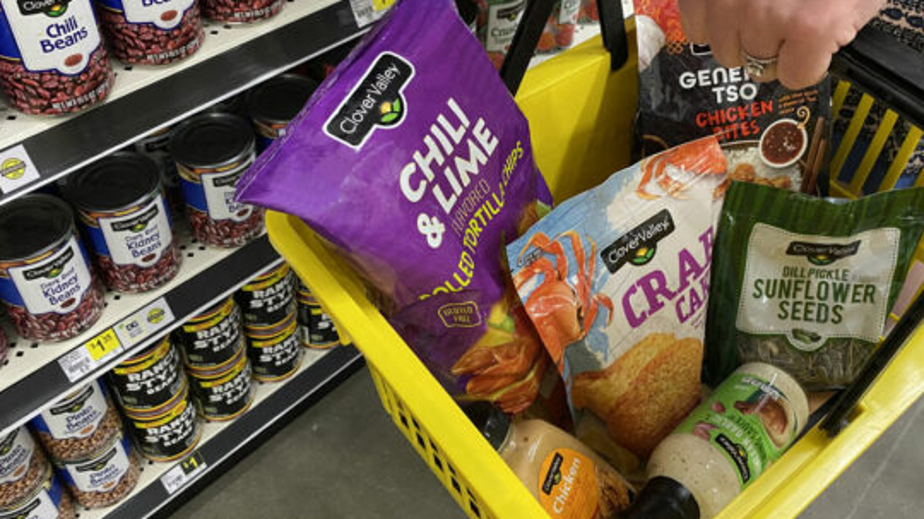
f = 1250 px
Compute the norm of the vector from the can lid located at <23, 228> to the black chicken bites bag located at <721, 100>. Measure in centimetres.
approx. 49.2 cm
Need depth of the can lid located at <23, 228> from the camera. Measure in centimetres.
approx. 87.0 cm
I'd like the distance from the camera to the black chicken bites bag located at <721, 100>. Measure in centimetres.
approx. 87.1 cm
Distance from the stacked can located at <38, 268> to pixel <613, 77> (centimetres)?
approx. 41.9 cm
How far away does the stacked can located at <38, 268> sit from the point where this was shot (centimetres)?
approx. 85.5 cm
